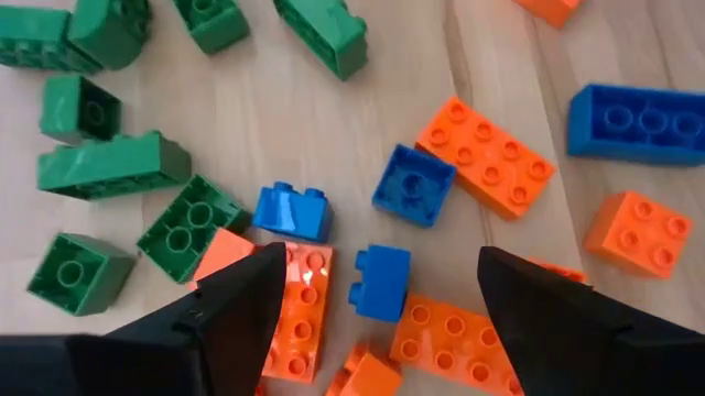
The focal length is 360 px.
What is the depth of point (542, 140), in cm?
19.9
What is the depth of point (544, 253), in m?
0.188
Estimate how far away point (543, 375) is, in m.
0.075
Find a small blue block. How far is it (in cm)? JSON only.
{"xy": [380, 282], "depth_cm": 16.2}
